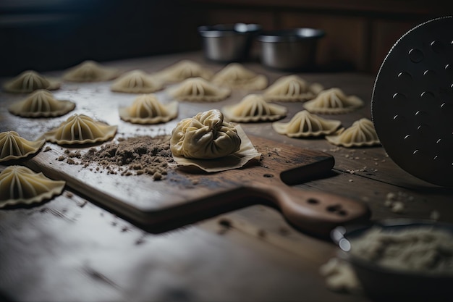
Query: Length of the pleated dumpling near (x=80, y=131)? I need it in mm. Number only.
Result: 72
Query: Who's closer to the camera, the pleated dumpling near (x=80, y=131) or the wooden cutting board near (x=212, y=190)?
Result: wooden cutting board
Query: What's the distance to the cutting board handle near (x=313, y=208) from the camera position? I need it in mm. Number only.
Result: 642
